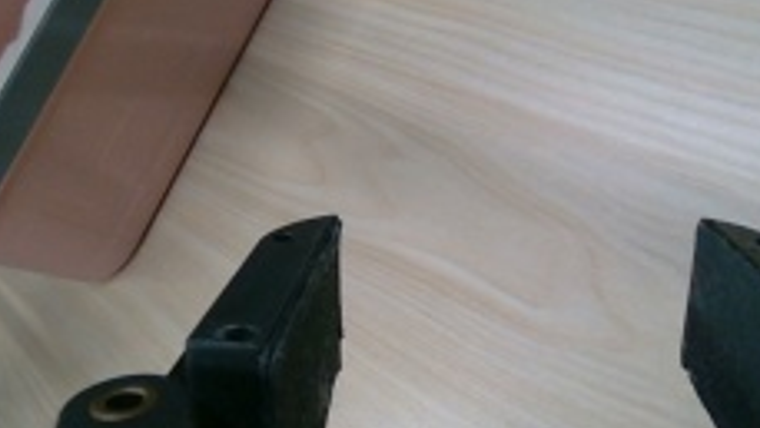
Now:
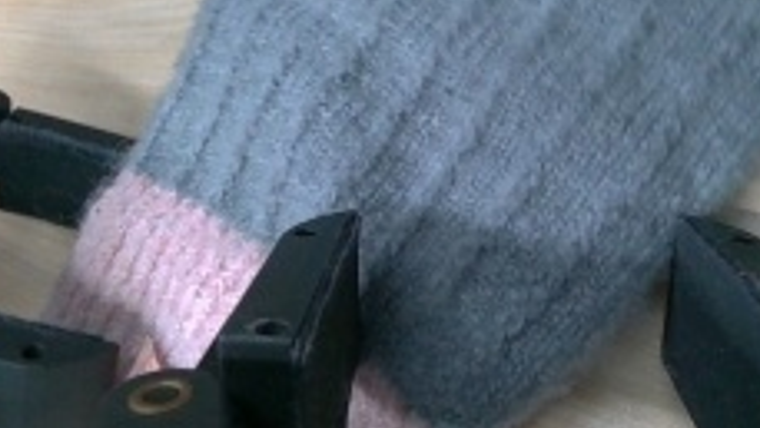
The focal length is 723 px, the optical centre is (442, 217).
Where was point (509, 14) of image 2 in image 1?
out of view
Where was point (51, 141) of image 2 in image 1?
moved
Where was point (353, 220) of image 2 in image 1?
on the gripper
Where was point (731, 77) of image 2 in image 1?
out of view
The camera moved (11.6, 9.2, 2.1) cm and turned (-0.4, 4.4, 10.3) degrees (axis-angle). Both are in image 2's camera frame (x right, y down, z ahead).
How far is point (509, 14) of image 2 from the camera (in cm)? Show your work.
In image 1: out of view, so can't triangulate
Estimated depth ~ 10.5 cm
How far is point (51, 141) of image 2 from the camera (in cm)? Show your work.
In image 1: it moved, so can't triangulate
Estimated depth ~ 15.0 cm
